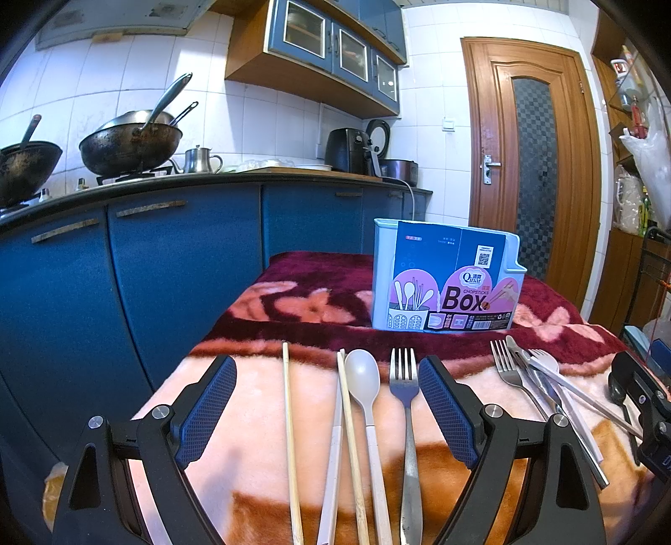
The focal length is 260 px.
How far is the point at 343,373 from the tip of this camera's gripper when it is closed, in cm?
6.9

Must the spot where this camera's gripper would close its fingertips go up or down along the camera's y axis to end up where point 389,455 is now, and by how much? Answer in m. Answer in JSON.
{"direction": "down", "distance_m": 0.067}

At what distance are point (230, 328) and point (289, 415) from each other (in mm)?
143

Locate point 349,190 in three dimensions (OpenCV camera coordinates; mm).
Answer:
(71, -343, 879)

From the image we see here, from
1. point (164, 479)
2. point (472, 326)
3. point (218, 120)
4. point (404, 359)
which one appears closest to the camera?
point (164, 479)

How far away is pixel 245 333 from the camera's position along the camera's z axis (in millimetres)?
261

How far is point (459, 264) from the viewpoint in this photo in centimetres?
23.7

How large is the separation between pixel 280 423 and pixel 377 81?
165.8 centimetres

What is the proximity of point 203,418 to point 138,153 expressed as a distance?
669 millimetres

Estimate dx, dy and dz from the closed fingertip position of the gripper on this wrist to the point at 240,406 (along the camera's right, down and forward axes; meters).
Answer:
(-0.064, 0.051, 0.035)

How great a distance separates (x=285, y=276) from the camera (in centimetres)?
43.3

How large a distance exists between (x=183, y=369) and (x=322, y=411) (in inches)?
5.14

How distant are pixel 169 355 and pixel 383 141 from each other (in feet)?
5.493

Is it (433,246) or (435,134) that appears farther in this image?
(435,134)

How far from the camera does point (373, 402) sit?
174 mm

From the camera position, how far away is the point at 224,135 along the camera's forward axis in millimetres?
924

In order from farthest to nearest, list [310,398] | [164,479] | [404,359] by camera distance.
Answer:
1. [404,359]
2. [310,398]
3. [164,479]

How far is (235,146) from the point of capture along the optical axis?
0.987m

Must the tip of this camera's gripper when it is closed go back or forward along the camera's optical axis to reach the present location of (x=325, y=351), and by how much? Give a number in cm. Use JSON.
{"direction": "forward", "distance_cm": 10.2}

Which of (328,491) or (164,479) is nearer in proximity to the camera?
(164,479)

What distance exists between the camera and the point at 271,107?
1050 mm

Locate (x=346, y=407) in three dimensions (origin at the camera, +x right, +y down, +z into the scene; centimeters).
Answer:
(1.1, 8.1, 16.2)

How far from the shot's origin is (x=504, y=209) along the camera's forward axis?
1.202 meters

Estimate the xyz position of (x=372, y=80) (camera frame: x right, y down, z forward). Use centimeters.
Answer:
(23.9, -116.5, 110.1)

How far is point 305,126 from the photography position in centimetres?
124.1

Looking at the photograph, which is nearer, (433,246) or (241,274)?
(433,246)
